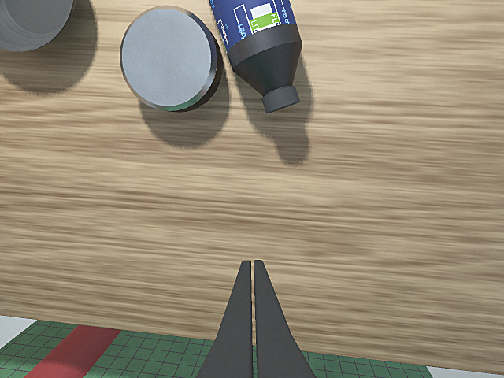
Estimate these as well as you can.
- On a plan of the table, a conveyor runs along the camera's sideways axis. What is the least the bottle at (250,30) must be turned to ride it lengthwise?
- 71°.
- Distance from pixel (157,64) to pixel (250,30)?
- 8.7 centimetres.
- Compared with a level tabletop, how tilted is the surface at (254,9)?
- 3°.
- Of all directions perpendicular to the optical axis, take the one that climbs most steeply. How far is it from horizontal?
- 12°.
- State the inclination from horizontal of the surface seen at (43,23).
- 0°.
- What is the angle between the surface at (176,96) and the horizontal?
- 0°.
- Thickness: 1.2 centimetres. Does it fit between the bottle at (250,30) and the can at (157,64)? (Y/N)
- N.
